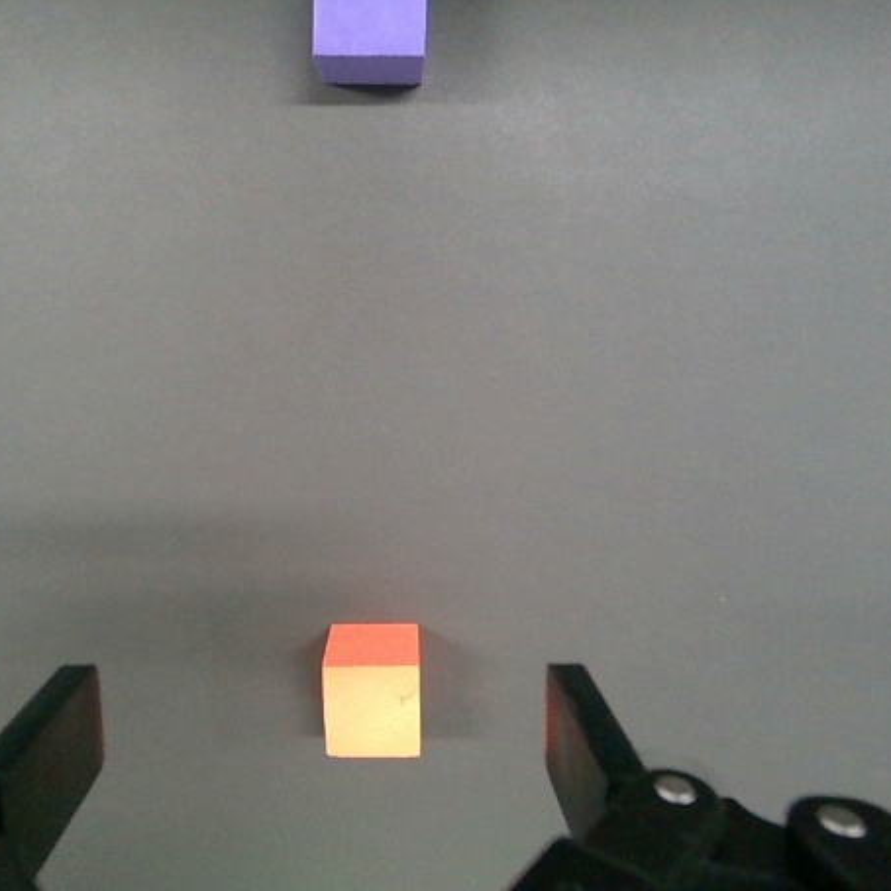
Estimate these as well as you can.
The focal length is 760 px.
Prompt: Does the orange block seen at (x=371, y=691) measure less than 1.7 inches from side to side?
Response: no

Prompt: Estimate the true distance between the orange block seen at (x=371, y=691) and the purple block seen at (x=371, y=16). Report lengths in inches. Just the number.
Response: 15.4

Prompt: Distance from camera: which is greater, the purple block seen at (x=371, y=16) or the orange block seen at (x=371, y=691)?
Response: orange block

